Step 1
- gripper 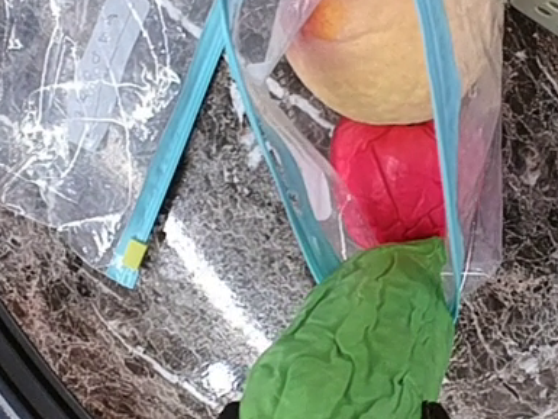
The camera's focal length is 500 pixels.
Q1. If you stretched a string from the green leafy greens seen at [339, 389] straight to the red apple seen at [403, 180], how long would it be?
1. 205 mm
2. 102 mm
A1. 2.

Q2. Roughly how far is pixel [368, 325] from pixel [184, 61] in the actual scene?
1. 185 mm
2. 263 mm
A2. 1.

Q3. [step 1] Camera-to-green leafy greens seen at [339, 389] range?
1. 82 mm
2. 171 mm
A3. 1.

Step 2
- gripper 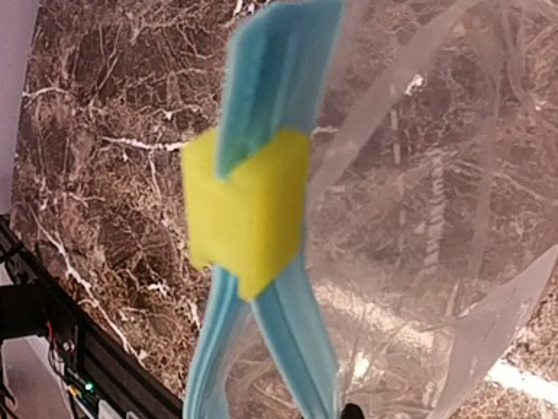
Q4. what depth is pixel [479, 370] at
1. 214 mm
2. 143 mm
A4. 1.

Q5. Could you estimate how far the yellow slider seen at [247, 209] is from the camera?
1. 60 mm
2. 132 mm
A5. 1.

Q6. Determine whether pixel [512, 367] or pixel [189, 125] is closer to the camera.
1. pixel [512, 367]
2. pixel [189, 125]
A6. 1.

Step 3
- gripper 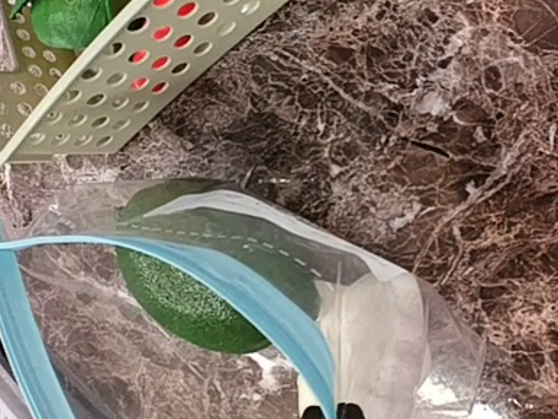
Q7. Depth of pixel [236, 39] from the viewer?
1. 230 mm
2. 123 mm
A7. 1.

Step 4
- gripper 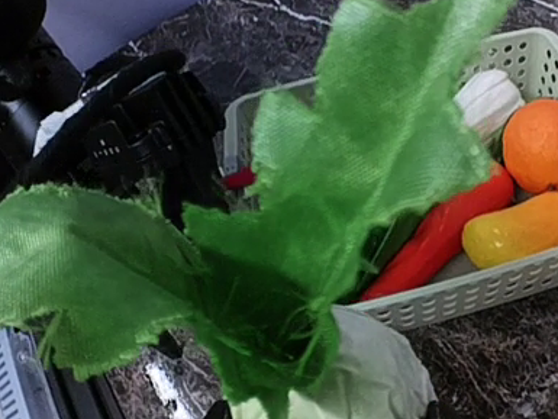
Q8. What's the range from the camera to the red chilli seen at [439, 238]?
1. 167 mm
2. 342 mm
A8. 2.

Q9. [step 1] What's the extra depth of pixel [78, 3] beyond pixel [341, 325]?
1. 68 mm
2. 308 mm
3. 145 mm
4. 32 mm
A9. 3.

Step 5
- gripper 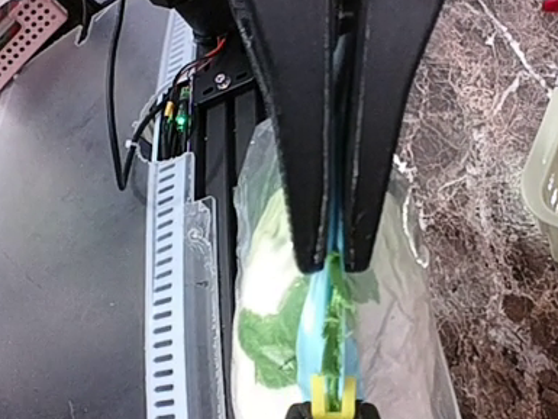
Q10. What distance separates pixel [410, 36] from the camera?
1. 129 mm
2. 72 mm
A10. 2.

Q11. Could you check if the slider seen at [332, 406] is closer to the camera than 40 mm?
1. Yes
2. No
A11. 2.

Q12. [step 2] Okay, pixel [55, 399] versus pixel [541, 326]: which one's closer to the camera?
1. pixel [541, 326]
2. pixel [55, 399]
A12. 1.

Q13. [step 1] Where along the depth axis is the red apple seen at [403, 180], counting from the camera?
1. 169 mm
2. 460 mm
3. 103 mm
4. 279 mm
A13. 1.

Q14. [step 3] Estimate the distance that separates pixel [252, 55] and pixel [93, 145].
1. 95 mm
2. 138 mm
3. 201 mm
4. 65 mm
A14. 1.

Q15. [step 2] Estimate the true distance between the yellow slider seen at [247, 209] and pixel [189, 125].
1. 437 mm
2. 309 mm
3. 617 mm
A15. 2.

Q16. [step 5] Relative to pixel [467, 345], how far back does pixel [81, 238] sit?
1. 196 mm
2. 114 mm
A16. 1.

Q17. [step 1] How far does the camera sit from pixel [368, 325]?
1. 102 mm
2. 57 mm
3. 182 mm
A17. 1.

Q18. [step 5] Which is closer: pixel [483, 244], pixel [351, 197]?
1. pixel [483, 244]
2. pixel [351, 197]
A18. 2.

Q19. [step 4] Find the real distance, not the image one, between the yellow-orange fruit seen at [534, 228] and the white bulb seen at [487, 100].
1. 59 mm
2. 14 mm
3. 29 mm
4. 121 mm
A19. 4.

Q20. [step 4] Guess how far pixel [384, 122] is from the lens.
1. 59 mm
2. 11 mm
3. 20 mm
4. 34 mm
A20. 1.

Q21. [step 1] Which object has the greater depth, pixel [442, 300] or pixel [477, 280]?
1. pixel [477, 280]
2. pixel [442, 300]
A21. 1.

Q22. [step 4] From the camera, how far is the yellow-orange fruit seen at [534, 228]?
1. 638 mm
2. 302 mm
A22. 2.

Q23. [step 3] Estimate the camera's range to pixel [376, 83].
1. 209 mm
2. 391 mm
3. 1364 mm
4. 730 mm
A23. 1.

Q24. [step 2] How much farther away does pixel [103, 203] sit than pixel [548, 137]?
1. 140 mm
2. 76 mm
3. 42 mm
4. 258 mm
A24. 4.

